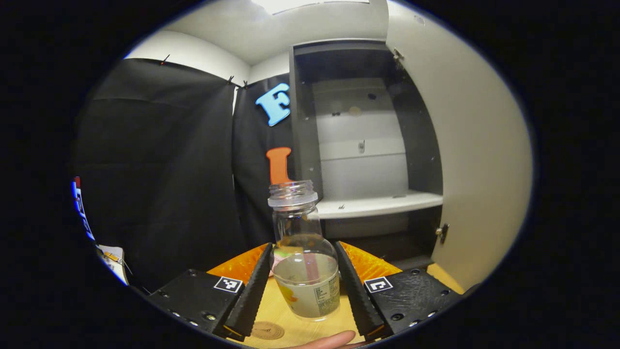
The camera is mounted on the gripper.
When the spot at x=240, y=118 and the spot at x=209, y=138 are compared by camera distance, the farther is the spot at x=240, y=118.
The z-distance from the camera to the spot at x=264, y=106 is 91.5 cm.
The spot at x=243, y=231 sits 90.8 cm from the camera.
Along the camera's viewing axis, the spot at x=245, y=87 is 99.0 cm out.
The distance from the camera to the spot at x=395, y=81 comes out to 42.7 cm.
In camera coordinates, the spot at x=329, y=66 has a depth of 44.7 cm.
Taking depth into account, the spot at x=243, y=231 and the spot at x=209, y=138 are 71.3 cm apart.
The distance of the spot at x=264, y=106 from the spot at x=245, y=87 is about 35.7 cm.
